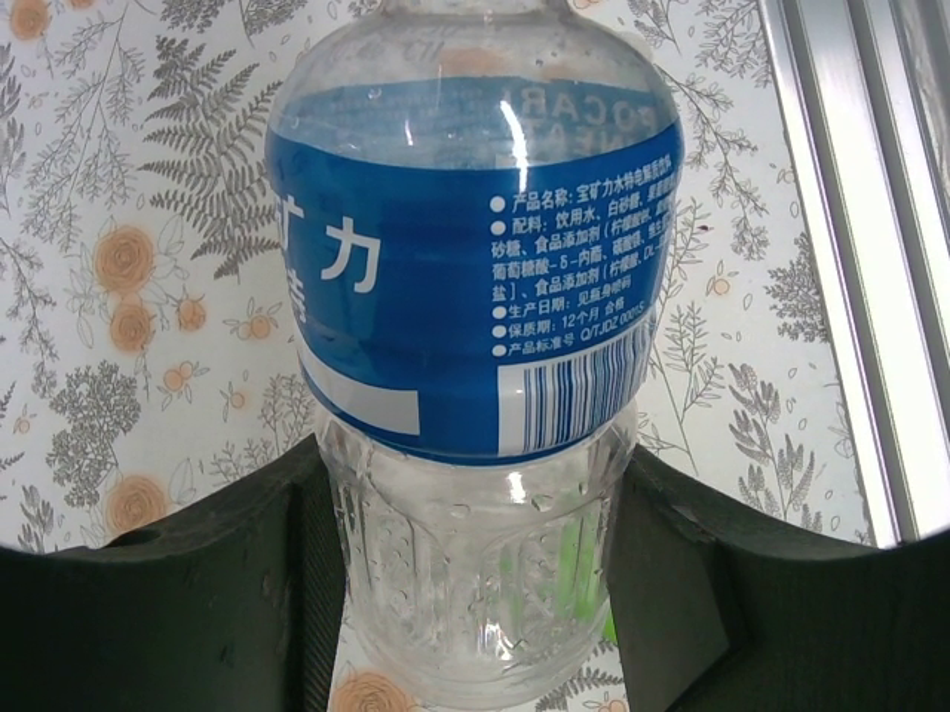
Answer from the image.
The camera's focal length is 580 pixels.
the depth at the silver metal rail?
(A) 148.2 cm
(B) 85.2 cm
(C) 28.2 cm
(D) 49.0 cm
C
